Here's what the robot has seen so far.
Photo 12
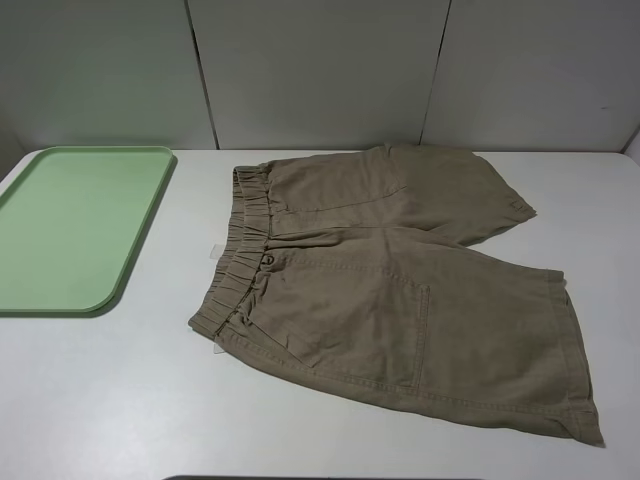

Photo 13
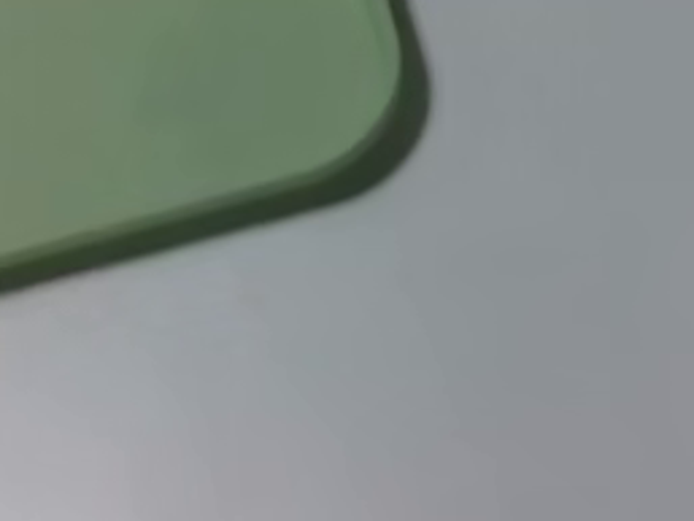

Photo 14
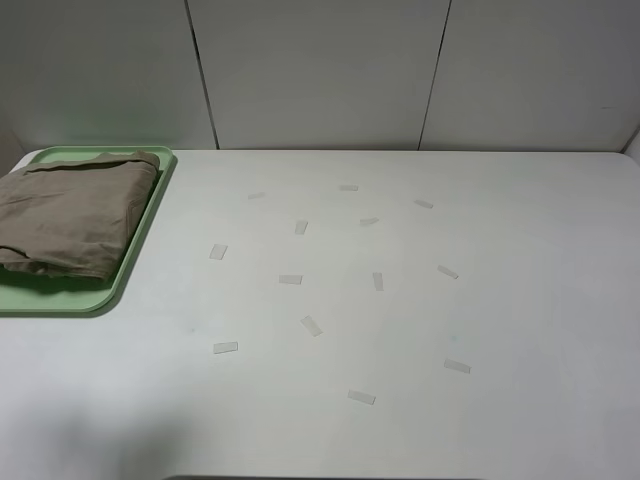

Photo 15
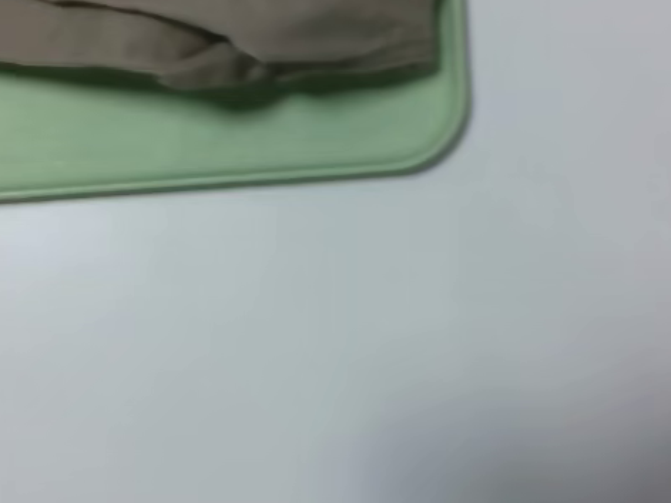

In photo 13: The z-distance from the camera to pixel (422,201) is 40.7 cm.
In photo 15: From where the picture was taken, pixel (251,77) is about 36.7 cm away.
